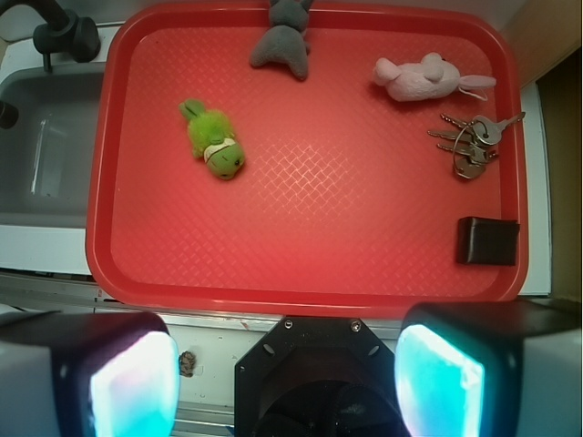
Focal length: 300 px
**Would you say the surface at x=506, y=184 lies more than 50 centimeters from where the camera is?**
No.

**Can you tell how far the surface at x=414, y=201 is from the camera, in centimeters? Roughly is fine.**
29 centimeters.

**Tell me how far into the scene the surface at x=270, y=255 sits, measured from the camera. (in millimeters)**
289 millimeters.

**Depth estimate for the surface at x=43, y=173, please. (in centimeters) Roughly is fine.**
31 centimeters.

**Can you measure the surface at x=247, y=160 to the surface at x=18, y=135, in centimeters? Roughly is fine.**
26 centimeters.

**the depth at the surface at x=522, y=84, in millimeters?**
277 millimeters.

